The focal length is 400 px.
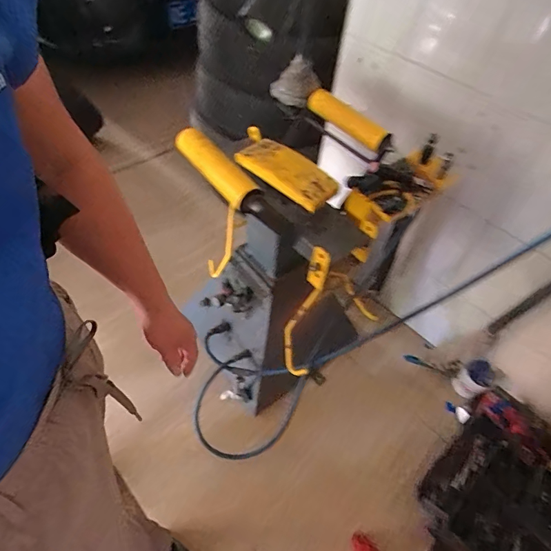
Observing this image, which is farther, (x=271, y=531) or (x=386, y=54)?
(x=271, y=531)

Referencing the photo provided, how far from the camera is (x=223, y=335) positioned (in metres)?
1.28

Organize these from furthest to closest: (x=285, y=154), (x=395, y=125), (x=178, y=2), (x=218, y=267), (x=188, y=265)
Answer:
1. (x=178, y=2)
2. (x=188, y=265)
3. (x=218, y=267)
4. (x=395, y=125)
5. (x=285, y=154)

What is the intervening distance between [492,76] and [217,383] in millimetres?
1147

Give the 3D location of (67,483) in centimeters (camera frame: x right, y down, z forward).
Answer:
(-19.5, 19.4, 38.7)

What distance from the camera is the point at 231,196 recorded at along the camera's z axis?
2.469 feet

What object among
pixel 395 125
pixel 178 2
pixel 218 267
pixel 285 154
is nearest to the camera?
pixel 285 154

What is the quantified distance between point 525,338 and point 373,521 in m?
0.68

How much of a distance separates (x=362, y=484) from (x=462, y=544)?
0.29m

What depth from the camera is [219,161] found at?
0.76 m

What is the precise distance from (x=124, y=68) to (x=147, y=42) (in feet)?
0.74

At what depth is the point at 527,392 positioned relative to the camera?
4.131 feet

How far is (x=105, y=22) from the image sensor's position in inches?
80.97

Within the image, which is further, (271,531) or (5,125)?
(271,531)

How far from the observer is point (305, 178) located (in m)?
0.89

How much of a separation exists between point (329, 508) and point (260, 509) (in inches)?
7.96

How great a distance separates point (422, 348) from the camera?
56.83 inches

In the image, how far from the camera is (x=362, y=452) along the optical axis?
1296mm

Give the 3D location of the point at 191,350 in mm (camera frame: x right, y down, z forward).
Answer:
(-130, 115, 621)

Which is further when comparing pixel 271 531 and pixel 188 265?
pixel 188 265

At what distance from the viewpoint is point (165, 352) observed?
59.1 cm

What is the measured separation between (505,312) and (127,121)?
218.1cm

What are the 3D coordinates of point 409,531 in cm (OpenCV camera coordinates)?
(37.1, 70.5, 113.2)
